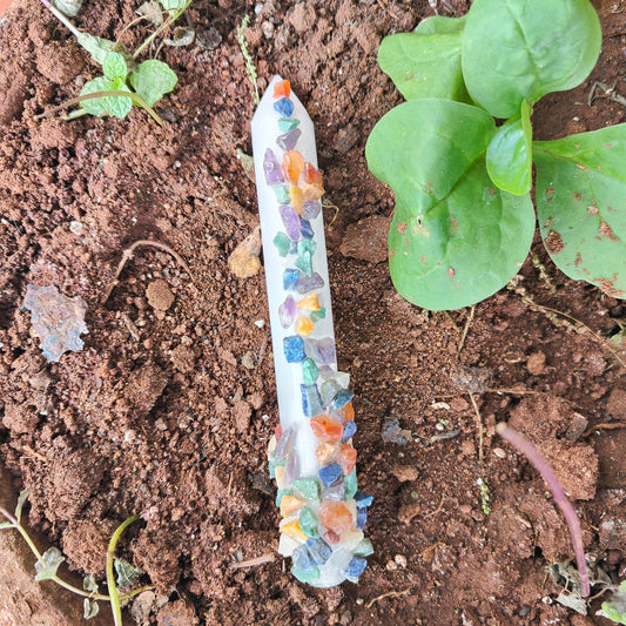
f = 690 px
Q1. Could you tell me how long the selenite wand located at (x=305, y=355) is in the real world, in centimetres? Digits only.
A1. 15.7

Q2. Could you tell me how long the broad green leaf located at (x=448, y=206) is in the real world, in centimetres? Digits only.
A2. 6.0

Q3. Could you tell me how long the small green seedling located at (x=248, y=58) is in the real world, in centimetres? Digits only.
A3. 2.9

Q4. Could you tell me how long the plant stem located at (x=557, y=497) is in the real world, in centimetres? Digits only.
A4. 6.3

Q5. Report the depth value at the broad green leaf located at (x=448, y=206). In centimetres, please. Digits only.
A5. 19.4

